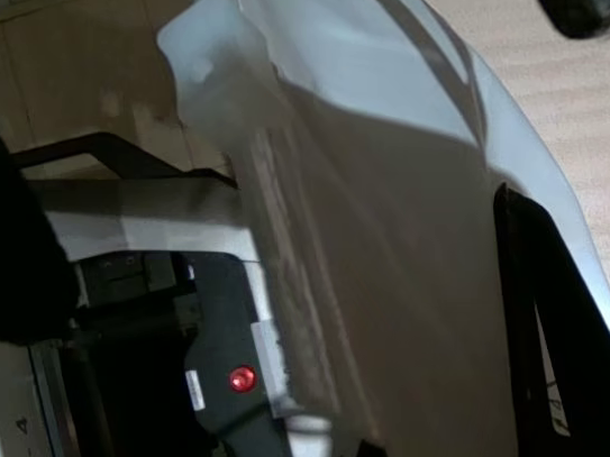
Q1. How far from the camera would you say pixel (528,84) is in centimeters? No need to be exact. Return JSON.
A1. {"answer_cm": 26}

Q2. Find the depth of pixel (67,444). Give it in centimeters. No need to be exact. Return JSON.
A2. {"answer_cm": 44}

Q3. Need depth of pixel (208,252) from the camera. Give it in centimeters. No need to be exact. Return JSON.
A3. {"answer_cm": 80}

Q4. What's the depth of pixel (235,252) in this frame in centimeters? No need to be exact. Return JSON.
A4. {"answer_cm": 78}

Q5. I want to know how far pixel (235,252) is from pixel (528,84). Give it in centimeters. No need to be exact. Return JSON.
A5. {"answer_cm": 55}

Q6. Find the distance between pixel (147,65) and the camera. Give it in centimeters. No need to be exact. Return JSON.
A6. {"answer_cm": 109}

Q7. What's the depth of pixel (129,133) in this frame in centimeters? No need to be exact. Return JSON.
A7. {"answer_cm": 108}

